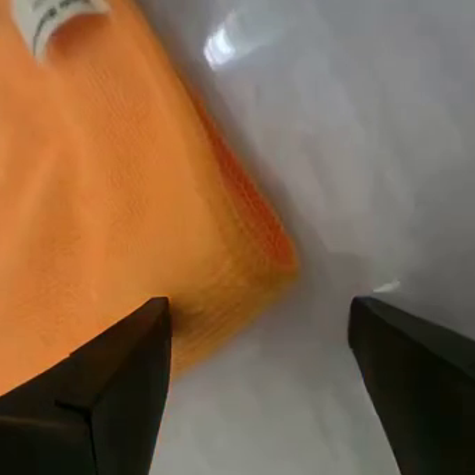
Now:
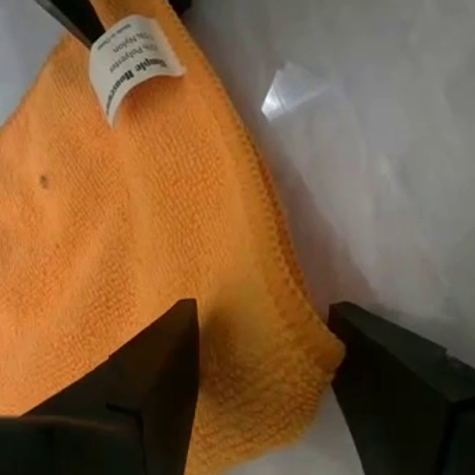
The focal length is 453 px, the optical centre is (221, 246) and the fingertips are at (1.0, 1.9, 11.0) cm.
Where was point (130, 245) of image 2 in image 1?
[71, 181]
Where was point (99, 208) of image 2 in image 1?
[38, 147]
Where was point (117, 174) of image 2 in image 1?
[52, 114]
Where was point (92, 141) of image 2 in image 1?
[24, 82]
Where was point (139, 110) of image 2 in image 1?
[68, 49]
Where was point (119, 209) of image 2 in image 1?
[57, 147]
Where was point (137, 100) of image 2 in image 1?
[63, 39]
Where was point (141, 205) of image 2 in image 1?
[78, 142]
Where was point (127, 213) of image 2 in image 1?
[65, 151]
